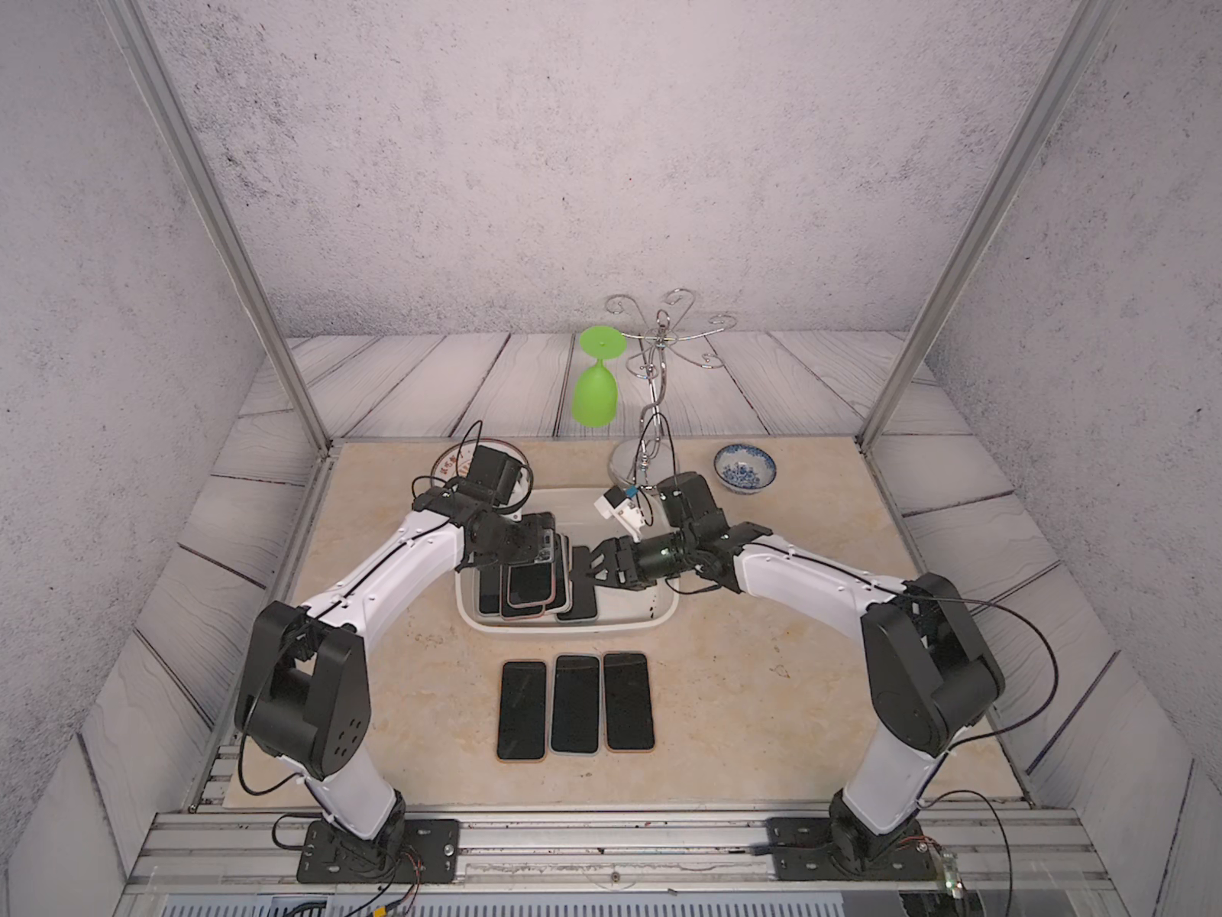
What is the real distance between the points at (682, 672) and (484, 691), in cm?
31.1
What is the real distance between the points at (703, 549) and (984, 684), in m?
0.303
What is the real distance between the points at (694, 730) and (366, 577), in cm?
57.0
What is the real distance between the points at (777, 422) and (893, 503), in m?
0.286
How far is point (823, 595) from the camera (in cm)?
55.7
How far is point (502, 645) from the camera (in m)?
0.939
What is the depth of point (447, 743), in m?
0.845
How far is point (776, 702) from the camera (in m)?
0.876
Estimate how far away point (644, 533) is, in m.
0.809
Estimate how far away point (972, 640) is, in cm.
49.8
